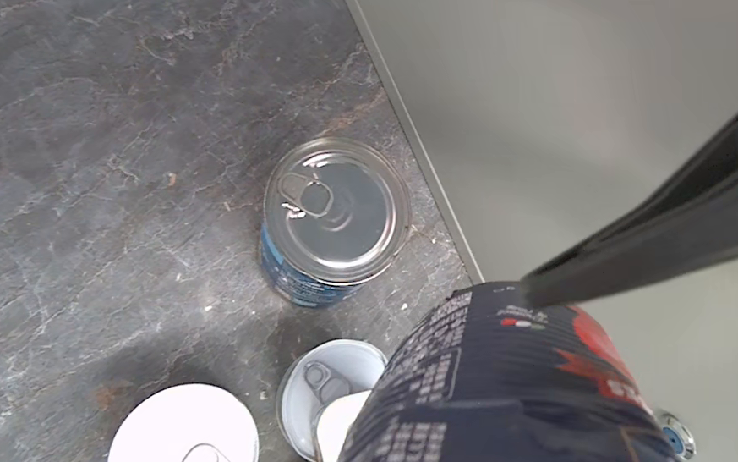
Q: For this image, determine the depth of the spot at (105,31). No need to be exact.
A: That's 463 millimetres.
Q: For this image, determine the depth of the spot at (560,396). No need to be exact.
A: That's 86 millimetres.
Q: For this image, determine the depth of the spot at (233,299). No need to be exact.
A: That's 437 millimetres.
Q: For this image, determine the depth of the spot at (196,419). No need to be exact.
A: That's 358 millimetres.
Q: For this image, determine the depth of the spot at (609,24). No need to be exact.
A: That's 242 millimetres.
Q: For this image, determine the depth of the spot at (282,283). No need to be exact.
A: That's 415 millimetres.
